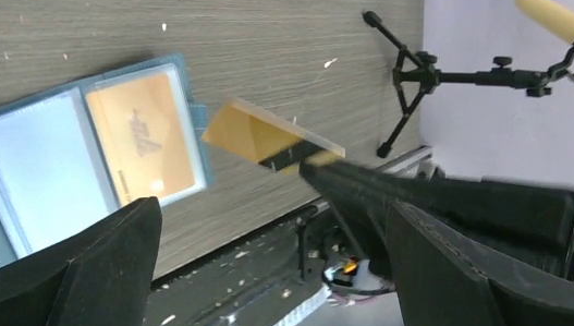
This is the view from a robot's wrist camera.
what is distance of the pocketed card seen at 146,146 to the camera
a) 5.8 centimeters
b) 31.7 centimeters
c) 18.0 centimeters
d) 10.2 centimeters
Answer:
b)
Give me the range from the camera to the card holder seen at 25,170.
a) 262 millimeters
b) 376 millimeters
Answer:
a)
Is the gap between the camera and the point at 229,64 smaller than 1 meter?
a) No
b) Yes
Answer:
b)
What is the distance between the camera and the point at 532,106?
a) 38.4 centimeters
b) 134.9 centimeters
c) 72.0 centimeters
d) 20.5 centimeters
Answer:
c)
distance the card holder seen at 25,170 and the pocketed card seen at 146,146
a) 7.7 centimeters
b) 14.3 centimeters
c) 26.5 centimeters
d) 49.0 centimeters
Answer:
a)
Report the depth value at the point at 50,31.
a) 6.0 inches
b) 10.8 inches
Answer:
b)
